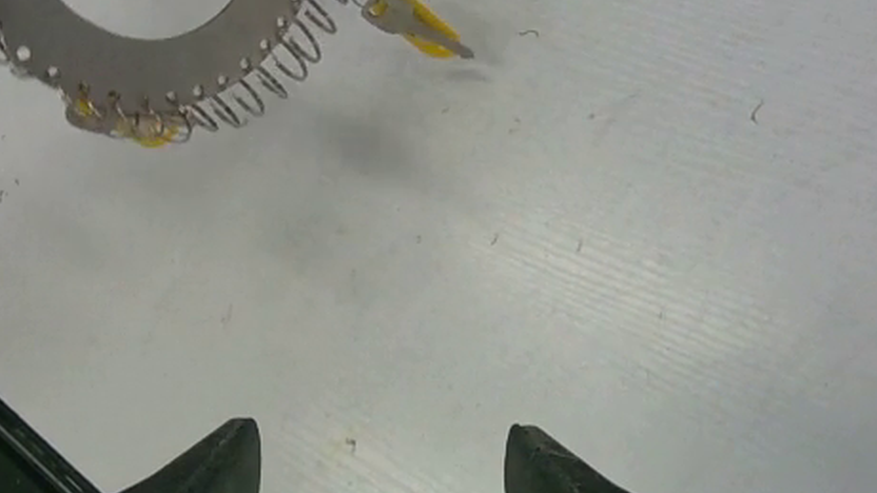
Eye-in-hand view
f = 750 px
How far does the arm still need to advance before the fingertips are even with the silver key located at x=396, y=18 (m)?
0.244 m

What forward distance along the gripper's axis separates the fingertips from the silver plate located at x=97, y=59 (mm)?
163 mm

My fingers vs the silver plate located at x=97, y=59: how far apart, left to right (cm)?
10.2 cm to the left

